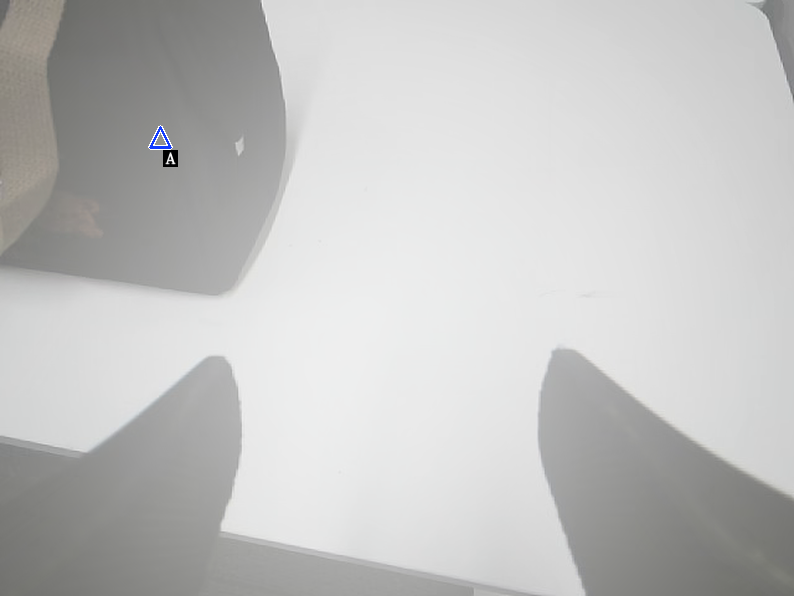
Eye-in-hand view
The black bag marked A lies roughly 22.9 cm from the fingertips.
